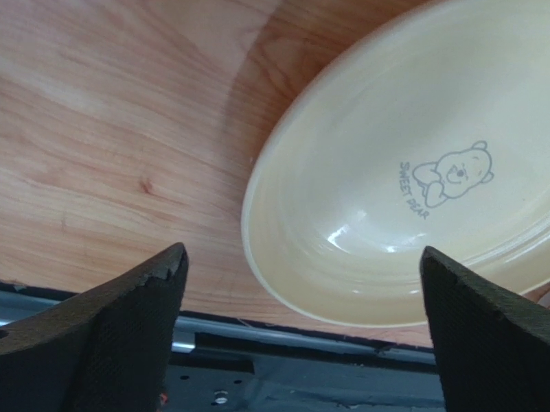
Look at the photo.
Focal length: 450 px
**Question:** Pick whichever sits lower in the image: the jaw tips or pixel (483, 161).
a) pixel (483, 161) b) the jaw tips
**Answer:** b

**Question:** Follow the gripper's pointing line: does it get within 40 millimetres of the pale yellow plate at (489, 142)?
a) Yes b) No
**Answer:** b

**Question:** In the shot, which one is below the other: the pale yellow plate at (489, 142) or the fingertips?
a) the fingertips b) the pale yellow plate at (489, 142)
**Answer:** a

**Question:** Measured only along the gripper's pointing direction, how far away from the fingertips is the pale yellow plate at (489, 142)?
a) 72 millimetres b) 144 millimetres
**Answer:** a

